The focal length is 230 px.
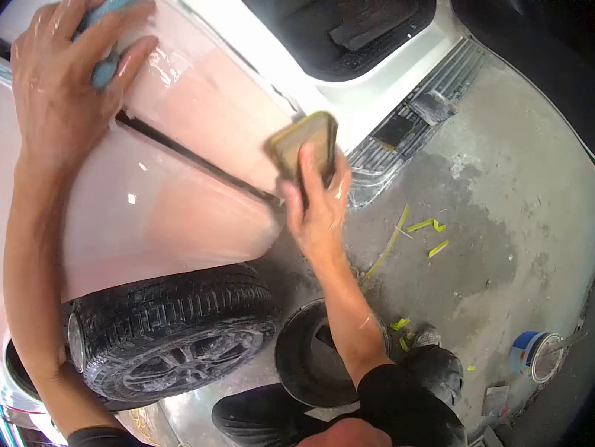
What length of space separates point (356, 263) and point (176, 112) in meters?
0.82

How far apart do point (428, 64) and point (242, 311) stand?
803 mm

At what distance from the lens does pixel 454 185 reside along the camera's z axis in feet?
2.52

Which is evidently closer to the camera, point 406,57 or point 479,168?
point 406,57

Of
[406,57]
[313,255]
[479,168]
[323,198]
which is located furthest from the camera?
[479,168]

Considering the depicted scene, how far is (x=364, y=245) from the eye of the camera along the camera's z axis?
34.68 inches

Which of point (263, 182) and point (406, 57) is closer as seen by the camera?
point (263, 182)

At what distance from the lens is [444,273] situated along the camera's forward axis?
2.288 ft

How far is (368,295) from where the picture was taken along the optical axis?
790mm

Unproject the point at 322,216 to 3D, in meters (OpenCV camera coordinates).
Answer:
(0.031, -0.008, 0.281)

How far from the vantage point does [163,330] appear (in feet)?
1.16

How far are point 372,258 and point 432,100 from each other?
23.65 inches

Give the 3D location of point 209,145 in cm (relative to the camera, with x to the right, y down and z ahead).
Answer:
(-9.0, -8.2, 21.5)

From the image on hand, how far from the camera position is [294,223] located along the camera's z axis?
12.17 inches

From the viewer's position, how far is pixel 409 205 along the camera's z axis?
0.85 m

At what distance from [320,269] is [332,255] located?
2.6 cm

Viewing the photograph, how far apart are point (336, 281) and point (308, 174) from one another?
0.534 feet

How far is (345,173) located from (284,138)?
0.314 ft

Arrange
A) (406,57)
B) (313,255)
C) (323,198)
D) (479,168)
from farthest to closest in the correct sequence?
(479,168) → (406,57) → (313,255) → (323,198)

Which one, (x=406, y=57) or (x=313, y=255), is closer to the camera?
(x=313, y=255)

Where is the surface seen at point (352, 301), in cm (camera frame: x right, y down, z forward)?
(8.8, 12.0, 33.5)

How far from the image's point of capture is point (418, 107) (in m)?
0.52

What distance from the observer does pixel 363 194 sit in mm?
531
